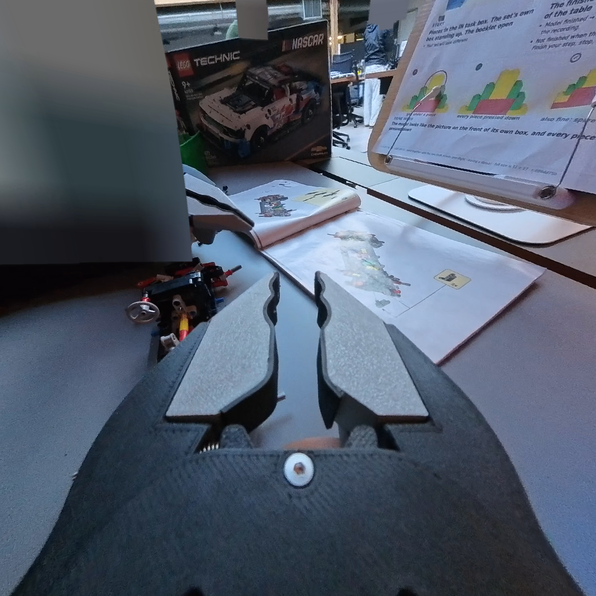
Query: camera to the surface at [455, 448] distance pls
Roughly is fine. Reply in plain English.
Result: The range from the camera to the surface at [455, 448] is 6 cm.
Query: What's the depth to the surface at [403, 240]? Roughly is fine. Reply in plain English.
Result: Along the camera's viewing axis, the surface at [403, 240] is 33 cm out.
Query: Which one is closer up, the surface at [543, 46] or the surface at [193, 399]? Reply in plain English.
Result: Between the surface at [543, 46] and the surface at [193, 399], the lens is nearest to the surface at [193, 399].
Query: What is the distance between the camera and the surface at [221, 329]? Roughly is fine. Reply in plain English.
Result: The picture puts the surface at [221, 329] at a depth of 9 cm.
